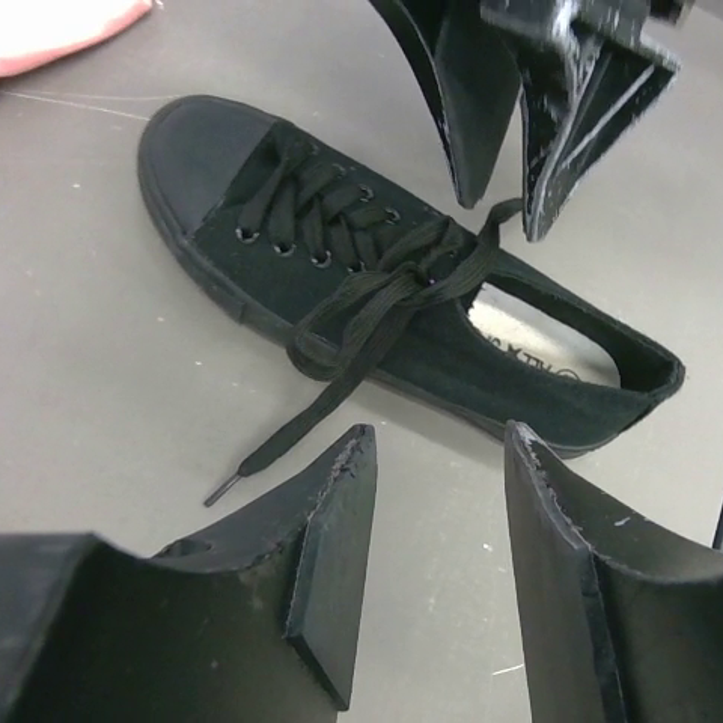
**Dragging the mouse pointer from the pale insole at (511, 324) to the shoe at (314, 249) in this image, which way would it move, left or right?**
left

**To shift the view from the pale insole at (511, 324) toward the shoe at (314, 249), should the camera pan right or left?**
left

